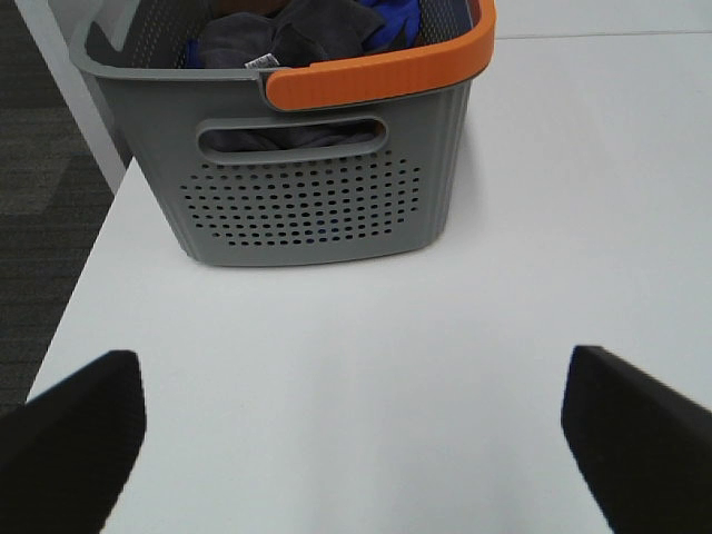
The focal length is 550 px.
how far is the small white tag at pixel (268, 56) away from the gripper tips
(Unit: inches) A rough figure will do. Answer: around 16 inches
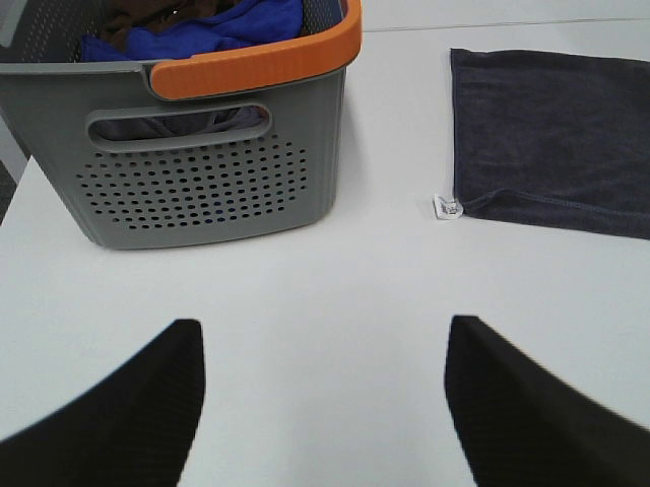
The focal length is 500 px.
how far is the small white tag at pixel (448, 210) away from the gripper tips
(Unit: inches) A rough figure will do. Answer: around 15 inches
